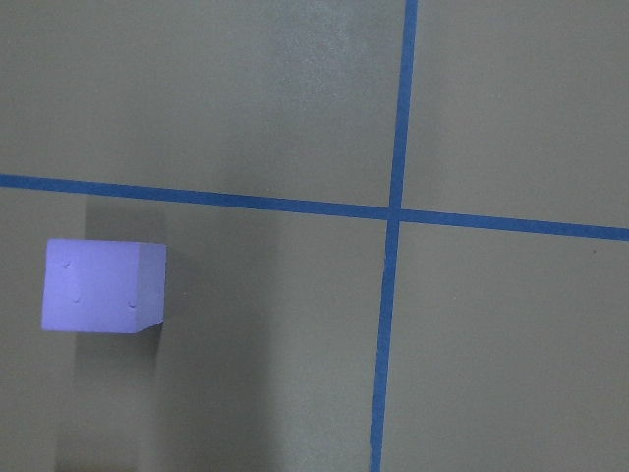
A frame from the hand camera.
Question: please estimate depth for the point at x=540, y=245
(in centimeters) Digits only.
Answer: 36.6

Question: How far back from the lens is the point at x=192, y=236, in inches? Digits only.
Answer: 14.2

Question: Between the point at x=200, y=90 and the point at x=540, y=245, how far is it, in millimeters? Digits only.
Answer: 302

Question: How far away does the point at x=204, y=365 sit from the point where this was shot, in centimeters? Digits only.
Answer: 35.6

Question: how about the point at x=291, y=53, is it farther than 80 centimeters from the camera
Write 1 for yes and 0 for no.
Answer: 0

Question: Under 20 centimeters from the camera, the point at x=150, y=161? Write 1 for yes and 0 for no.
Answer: 0

